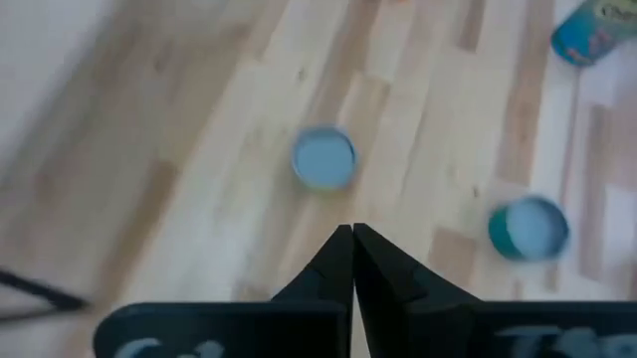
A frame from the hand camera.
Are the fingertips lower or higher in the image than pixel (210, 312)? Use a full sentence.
In the image, the fingertips appear higher than pixel (210, 312).
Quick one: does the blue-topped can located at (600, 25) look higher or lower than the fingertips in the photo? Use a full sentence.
In the photo, the blue-topped can located at (600, 25) appears higher than the fingertips.
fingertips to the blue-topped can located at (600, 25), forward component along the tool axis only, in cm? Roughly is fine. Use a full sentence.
Along where the gripper points, the separation between its tips and the blue-topped can located at (600, 25) is 29 cm.
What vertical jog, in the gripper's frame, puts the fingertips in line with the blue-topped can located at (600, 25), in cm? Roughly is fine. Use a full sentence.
In the gripper's own frame, the vertical correction needed to align with the blue-topped can located at (600, 25) is 10 cm up.
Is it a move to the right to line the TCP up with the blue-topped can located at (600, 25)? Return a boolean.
True
